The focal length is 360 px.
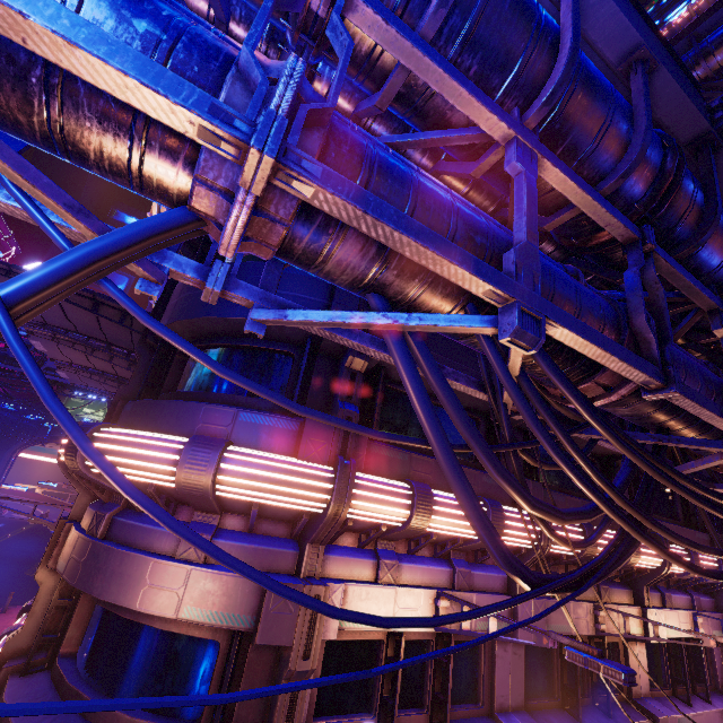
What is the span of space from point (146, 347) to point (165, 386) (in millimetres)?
1346

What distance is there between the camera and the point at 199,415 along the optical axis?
6.10 meters

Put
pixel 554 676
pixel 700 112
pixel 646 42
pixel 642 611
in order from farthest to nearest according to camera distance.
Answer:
pixel 642 611 > pixel 554 676 > pixel 700 112 > pixel 646 42

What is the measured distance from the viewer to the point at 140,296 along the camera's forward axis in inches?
2842

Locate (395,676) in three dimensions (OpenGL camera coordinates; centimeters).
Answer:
(59, -538, -618)

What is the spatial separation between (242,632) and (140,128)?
244 inches

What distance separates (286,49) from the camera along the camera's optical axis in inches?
188

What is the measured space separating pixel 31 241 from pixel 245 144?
7670 centimetres

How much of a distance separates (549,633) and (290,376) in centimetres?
555

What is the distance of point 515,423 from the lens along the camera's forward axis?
9.39 m

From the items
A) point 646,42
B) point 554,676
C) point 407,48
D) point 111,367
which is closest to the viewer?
point 407,48

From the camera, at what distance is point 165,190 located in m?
2.85

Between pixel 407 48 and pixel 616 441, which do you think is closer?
pixel 407 48

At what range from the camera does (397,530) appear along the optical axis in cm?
645

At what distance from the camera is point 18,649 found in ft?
21.1

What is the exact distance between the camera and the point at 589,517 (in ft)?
15.7

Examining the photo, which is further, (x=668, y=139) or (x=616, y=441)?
(x=668, y=139)

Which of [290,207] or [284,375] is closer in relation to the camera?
[290,207]

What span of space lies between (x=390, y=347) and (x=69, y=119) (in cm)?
299

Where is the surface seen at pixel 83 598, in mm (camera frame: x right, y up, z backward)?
(-5022, -4268, -6520)

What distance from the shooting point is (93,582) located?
5395 mm

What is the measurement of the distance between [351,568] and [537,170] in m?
6.60

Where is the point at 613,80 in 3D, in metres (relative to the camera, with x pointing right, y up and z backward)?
(3.70, 4.11, -5.30)
